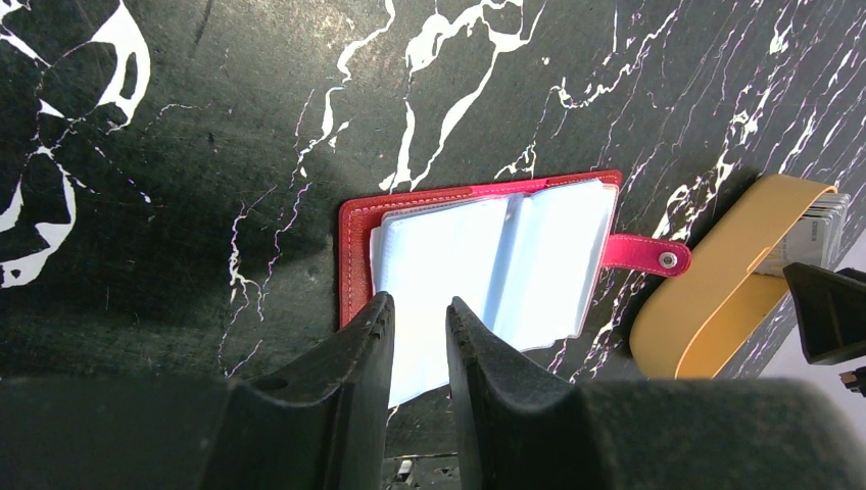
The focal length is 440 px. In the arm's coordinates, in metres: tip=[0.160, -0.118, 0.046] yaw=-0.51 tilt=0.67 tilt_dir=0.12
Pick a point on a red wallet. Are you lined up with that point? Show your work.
Red wallet: at (644, 254)
Spot straight below the gripper: (384, 269)
Error right in the image ≈ 0.165 m
Error up in the image ≈ -0.039 m (measured parallel to the ground, though from here the point appears above the landing spot)
Image right, in the arm's axes = (cos(yaw), sin(yaw)) = (cos(-0.51), sin(-0.51)) = (0.873, -0.488)
Image up, in the arm's axes = (-sin(yaw), cos(yaw)) = (0.488, 0.873)
Move = error right × image right + error up × image up = 0.165 × (0.873, -0.488) + (-0.039) × (0.488, 0.873) = (0.125, -0.115) m
New position = tip + move = (0.160, -0.118) + (0.125, -0.115) = (0.285, -0.233) m
Distance to move = √(0.125² + (-0.115)²) = 0.170 m
Lined up (within 0.02 m)? 0.170 ≥ 0.02, so no
